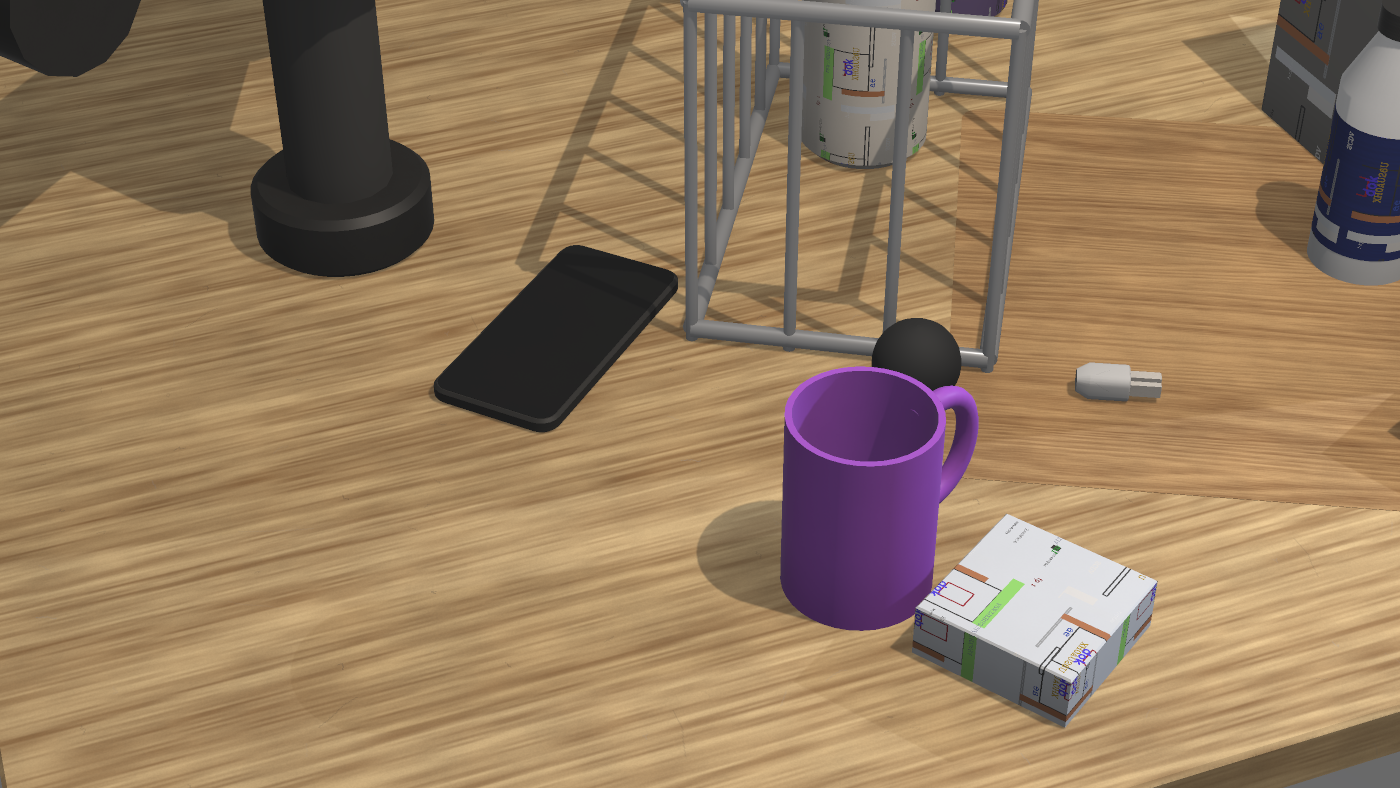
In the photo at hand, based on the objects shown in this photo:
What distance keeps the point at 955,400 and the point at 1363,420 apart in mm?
235

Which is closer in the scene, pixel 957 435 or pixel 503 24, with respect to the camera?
pixel 957 435

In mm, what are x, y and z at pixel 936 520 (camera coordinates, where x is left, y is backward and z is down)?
(-100, -933, 53)

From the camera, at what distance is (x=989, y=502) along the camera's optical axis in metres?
1.01

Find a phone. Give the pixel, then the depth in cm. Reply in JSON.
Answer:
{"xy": [556, 338], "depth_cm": 109.3}

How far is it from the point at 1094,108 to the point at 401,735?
0.61 meters

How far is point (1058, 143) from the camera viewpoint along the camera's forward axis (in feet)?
4.11

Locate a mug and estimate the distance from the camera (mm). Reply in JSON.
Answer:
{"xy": [863, 508], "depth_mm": 898}

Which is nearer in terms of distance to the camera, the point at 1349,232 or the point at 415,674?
the point at 415,674

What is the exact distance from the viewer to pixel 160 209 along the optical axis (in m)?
1.20

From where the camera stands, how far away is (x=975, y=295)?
1135 mm

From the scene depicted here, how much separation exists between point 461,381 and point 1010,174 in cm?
27.9

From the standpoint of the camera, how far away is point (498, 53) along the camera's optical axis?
1338 mm

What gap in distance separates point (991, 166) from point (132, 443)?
19.50 inches

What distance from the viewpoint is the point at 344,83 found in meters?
1.10

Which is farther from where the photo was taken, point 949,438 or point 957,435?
point 949,438

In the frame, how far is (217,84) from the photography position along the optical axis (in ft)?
4.29

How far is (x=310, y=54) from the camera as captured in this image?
1.09 meters

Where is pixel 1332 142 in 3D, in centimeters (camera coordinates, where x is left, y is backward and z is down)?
(-32.0, -111.7, -12.7)
